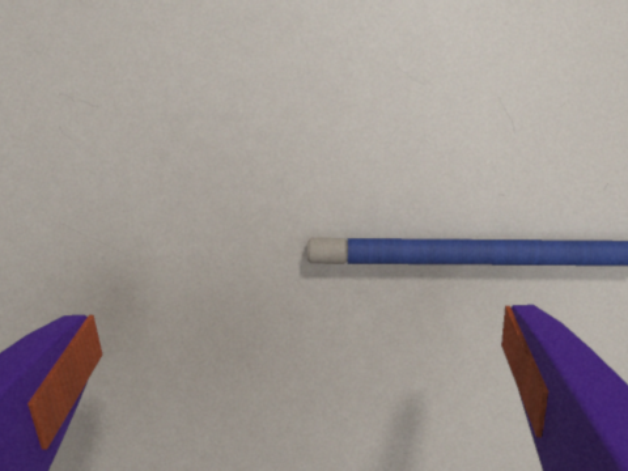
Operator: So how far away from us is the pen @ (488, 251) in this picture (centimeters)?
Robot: 19 centimetres.
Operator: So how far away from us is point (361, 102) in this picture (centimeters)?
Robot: 18 centimetres.
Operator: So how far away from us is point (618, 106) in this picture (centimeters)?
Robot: 18 centimetres.
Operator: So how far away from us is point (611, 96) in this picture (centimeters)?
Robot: 18 centimetres.
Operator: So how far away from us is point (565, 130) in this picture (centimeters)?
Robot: 19 centimetres.
